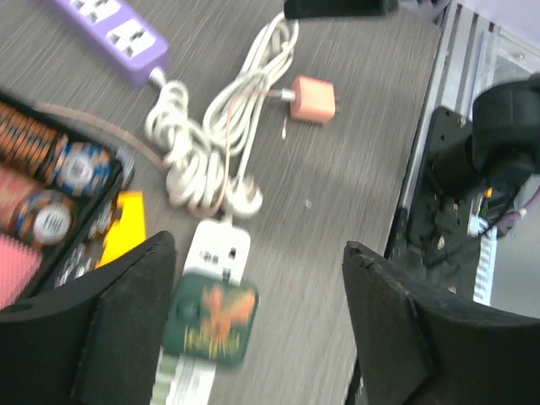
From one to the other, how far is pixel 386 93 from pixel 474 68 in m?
0.165

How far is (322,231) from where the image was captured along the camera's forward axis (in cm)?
37.8

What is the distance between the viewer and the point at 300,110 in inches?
15.36

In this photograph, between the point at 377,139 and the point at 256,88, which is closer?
the point at 256,88

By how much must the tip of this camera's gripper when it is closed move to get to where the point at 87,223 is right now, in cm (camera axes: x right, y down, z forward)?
(-13.9, -0.3, 13.4)

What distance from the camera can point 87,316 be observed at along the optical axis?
0.075 metres

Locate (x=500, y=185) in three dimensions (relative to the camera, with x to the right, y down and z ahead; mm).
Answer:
(220, -17, 347)

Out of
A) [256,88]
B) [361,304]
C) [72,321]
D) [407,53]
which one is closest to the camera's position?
[72,321]

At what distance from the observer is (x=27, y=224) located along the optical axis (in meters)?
0.268

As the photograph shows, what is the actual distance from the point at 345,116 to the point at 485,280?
245 mm

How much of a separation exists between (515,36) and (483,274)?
0.404 metres

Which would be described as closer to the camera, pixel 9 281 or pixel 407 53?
pixel 9 281

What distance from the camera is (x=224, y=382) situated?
1.010ft

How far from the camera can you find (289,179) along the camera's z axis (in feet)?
1.270

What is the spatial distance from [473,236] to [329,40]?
0.977 ft

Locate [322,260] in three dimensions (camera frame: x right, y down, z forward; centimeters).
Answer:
(5.3, 5.8, 36.8)

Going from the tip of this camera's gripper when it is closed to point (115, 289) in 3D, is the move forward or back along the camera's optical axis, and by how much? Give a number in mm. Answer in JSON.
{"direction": "back", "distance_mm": 60}

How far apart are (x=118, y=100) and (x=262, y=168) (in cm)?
16.0

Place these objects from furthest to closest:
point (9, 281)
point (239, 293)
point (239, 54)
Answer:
point (239, 54), point (9, 281), point (239, 293)

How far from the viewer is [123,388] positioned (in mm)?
95

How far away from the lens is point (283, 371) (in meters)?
0.324

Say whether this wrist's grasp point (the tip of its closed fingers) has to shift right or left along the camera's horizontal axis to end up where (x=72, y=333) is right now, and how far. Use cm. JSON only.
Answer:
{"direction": "left", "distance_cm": 3.4}

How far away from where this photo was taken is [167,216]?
33.9 centimetres

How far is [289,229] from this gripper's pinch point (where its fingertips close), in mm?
221

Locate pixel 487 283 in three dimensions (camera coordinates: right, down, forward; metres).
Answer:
(0.245, 0.091, 0.409)

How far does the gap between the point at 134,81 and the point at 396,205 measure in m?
0.313
